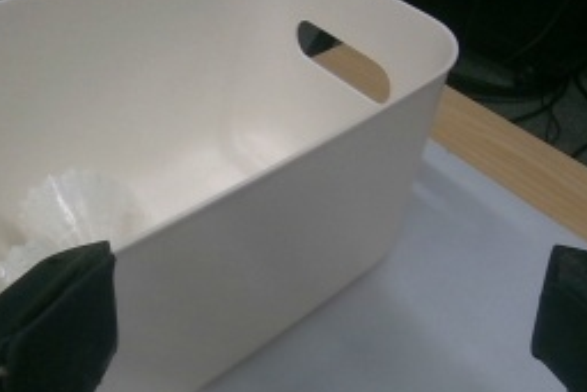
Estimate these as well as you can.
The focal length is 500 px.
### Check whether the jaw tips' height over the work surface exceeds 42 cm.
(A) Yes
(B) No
(B)

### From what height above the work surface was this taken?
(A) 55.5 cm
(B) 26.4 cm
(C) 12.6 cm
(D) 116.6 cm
(B)

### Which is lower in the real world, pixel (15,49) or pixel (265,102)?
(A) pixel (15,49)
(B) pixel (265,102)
(B)

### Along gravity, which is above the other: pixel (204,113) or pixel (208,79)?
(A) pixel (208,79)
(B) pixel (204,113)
(A)

